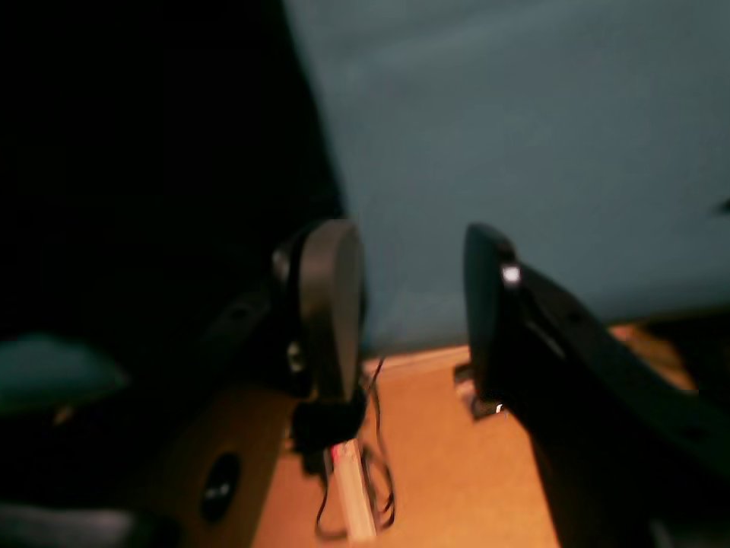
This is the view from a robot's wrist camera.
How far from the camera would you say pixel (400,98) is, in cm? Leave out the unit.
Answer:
22.0
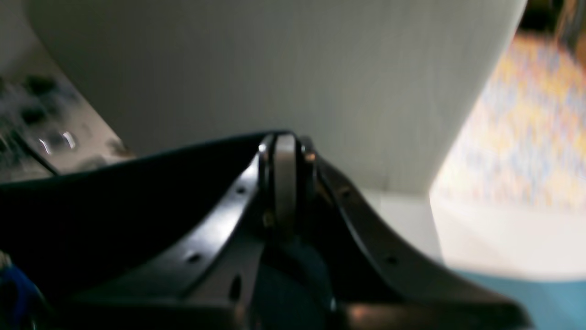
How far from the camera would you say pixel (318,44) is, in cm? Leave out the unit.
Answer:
34.6
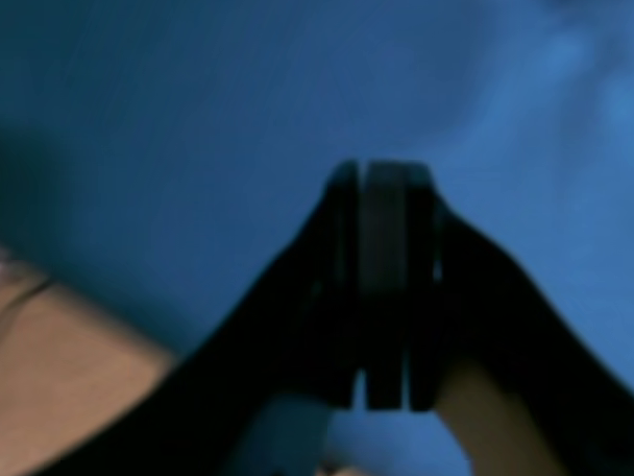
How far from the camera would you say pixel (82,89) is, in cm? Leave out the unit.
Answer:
17.3
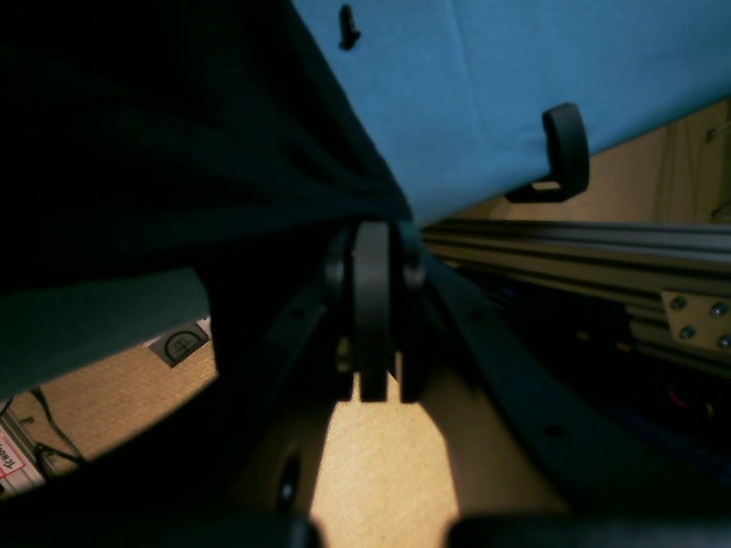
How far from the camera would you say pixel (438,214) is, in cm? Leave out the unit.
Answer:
25.4
